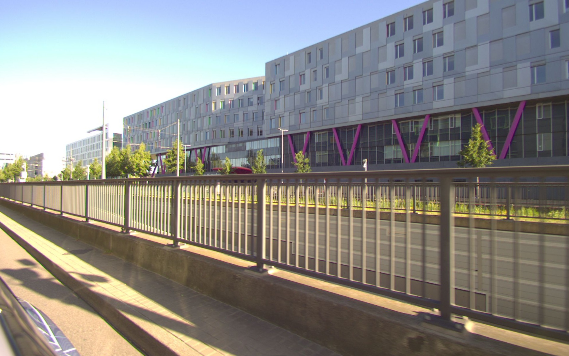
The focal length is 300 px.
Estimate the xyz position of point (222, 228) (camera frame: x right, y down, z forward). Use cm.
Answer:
(-313, 272, 1613)

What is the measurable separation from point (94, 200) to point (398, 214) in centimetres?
870

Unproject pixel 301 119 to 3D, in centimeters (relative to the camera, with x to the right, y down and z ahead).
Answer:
(419, -1102, 5855)

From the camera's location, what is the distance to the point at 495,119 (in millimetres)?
38696

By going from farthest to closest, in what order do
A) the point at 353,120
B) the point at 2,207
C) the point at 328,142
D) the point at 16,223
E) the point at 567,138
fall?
the point at 328,142 → the point at 353,120 → the point at 567,138 → the point at 2,207 → the point at 16,223

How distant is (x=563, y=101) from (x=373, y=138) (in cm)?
2314

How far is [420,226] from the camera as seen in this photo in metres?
9.35

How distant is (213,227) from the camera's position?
16.8 metres

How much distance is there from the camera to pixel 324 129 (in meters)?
54.6

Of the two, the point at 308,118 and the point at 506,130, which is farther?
the point at 308,118

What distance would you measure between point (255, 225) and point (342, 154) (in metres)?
40.9

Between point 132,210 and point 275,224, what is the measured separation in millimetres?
8665

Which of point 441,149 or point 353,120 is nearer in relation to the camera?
point 441,149

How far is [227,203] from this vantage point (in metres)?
15.9

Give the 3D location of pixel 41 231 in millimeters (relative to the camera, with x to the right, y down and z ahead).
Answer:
(-6687, 1479, 8300)

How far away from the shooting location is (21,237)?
734 centimetres

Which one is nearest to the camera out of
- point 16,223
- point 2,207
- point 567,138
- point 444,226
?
point 444,226

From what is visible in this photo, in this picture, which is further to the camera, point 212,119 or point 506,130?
point 212,119

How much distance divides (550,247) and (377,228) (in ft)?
14.6

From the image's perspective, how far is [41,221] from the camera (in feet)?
31.7

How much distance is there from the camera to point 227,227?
1576 centimetres

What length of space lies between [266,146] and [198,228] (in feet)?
161

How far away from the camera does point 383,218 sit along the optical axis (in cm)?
1021
